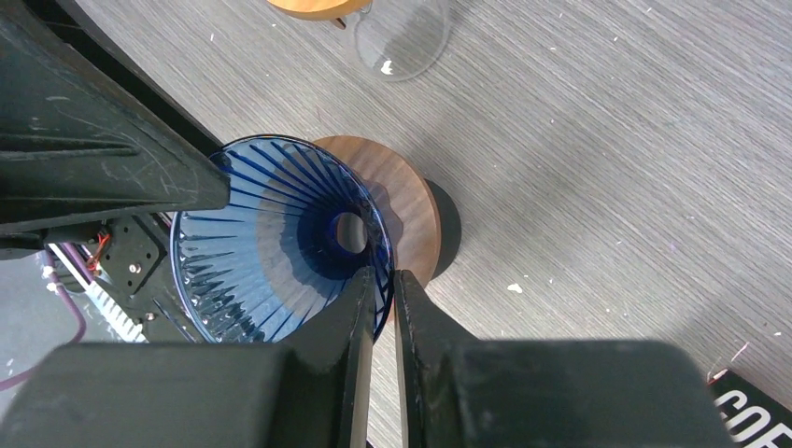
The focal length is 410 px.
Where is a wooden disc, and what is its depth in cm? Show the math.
Location: (391, 177)
Edge pixels: (354, 137), (436, 264)
Size in pixels = sqrt((436 - 354)^2 + (264 - 137)^2) = 151 px
Real size: about 7.3 cm
Depth = focal length * real size / size in pixels = 410 * 7.3 / 151 = 19.8 cm
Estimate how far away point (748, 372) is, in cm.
27.5
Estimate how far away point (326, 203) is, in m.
0.202
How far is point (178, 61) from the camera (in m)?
0.404
